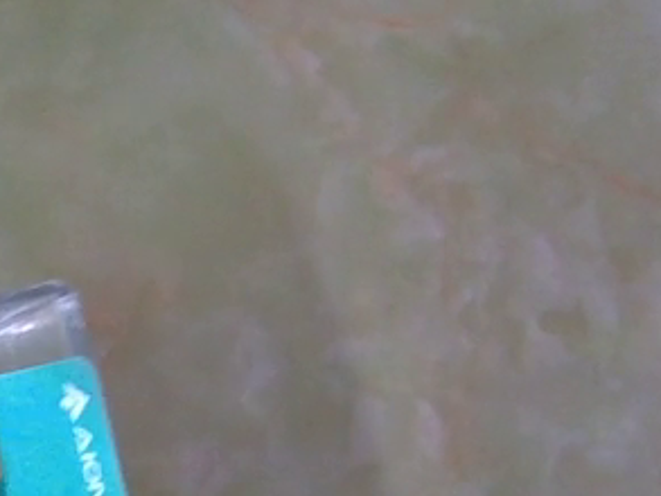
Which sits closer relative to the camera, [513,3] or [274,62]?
[274,62]

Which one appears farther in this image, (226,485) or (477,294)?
(477,294)

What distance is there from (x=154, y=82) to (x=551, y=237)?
10.4 cm

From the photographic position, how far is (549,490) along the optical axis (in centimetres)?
21.6

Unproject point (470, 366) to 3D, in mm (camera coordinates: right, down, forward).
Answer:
(34, 29, 214)

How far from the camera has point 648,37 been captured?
0.787 feet

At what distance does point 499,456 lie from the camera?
21.3 centimetres

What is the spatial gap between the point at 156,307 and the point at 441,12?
0.101 m

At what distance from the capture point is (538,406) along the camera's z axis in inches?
8.56

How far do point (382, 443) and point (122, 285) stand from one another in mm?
70

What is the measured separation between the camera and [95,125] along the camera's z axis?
19.6cm

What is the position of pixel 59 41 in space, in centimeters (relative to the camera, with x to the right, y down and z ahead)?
(-5.9, -4.5, 19.6)

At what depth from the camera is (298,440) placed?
0.654 feet

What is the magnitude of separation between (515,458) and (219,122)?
0.353 feet

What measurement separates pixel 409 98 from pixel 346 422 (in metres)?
0.080

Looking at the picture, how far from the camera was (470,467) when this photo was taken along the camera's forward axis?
210 millimetres

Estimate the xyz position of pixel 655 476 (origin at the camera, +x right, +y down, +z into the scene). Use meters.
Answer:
(0.084, 0.059, 0.224)

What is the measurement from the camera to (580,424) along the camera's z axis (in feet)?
0.722

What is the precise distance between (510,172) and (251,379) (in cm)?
8.3

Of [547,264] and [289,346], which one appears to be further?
[547,264]

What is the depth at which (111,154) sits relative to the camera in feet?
0.643
